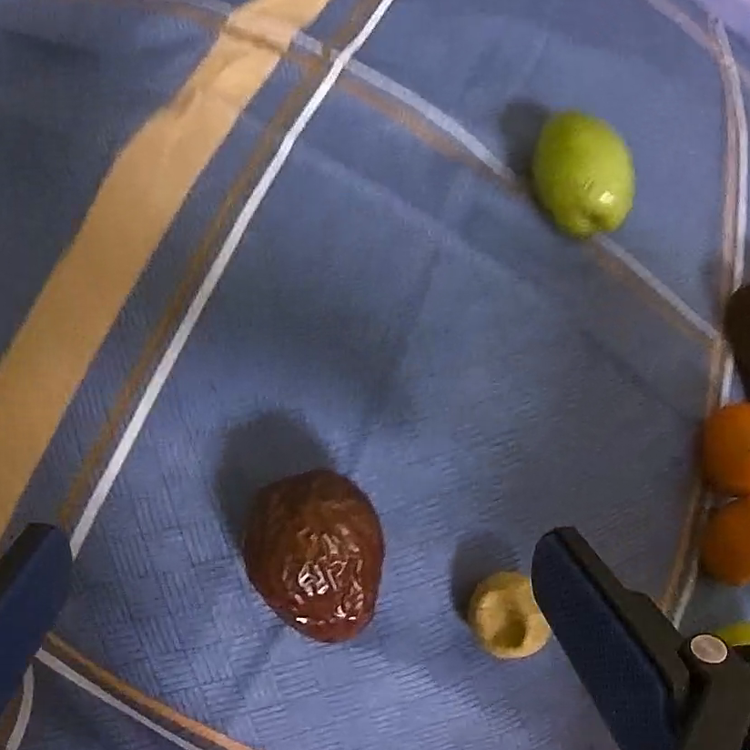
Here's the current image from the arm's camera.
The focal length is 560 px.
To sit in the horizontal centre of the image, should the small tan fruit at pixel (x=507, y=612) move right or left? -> left
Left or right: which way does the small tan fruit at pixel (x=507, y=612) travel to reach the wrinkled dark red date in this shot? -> left
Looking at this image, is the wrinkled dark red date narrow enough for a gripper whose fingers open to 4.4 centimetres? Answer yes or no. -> Yes
